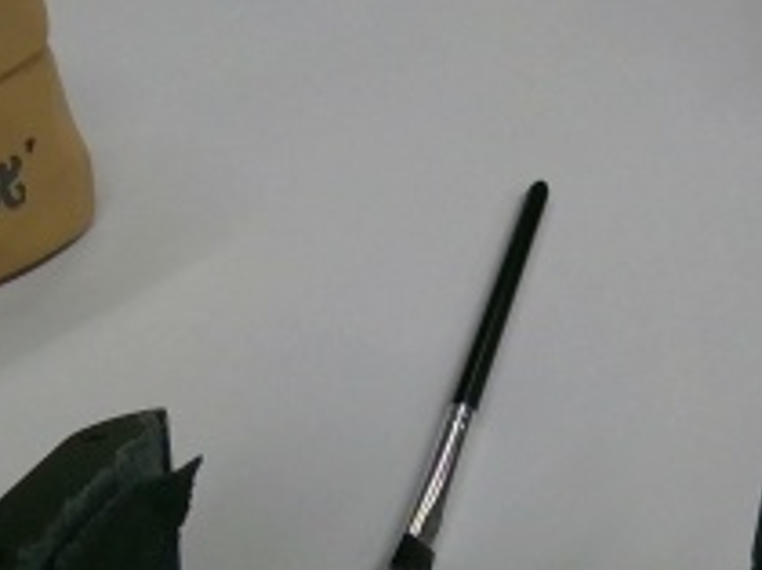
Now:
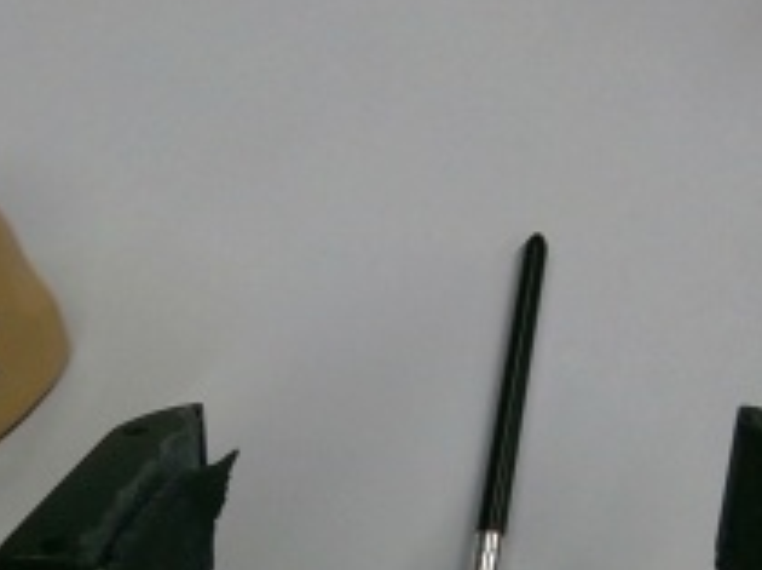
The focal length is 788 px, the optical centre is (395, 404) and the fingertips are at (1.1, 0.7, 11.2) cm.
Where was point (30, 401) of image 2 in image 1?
[51, 247]
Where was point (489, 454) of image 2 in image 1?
[468, 355]
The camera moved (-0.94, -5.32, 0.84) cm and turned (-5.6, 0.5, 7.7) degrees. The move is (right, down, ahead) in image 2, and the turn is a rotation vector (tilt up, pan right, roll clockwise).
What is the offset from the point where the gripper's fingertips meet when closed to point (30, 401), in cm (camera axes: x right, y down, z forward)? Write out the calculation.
In image 1: (51, 247)
Lens distortion: small
With the camera's turn undone = (51, 247) rotated by (5.6, -0.5, -7.7) degrees = (11, 214)
Parallax in y = 214 - 401 = -187 px
Pixels from centre = 214 - 404 = -190 px
Depth = (focal length × move down - pixels from centre × move ahead) / parallax = (788 × (-5.32) - (-190) × 0.84) / (-187) = (-4192.16 - (-159.6)) / (-187) = -4032.56 / (-187) = 21.6 cm
Right of the camera = (x - centre x) × depth / focal length = (30 - 395) × 21.6 / 788 = -10.0 cm
Down from the camera = (y - centre y) × depth / focal length = (401 - 404) × 21.6 / 788 = -0.1 cm
Offset = (right, down, depth) - fingertips = (-10.0, -0.1, 21.6) - (1.1, 0.7, 11.2) = (-11.1, -0.8, 10.4) cm
Between the fingers? no
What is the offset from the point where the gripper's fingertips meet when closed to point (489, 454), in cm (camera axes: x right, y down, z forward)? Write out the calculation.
In image 1: (468, 355)
Lens distortion: small
With the camera's turn undone = (468, 355) rotated by (5.6, -0.5, -7.7) degrees = (449, 268)
Parallax in y = 268 - 454 = -186 px
Pixels from centre = 268 - 404 = -136 px
Depth = (focal length × move down - pixels from centre × move ahead) / parallax = (788 × (-5.32) - (-136) × 0.84) / (-186) = (-4192.16 - (-114.24)) / (-186) = -4077.92 / (-186) = 21.9 cm
Right of the camera = (x - centre x) × depth / focal length = (489 - 395) × 21.9 / 788 = 2.6 cm
Down from the camera = (y - centre y) × depth / focal length = (454 - 404) × 21.9 / 788 = 1.4 cm
Offset = (right, down, depth) - fingertips = (2.6, 1.4, 21.9) - (1.1, 0.7, 11.2) = (1.5, 0.7, 10.7) cm
Between the fingers? no
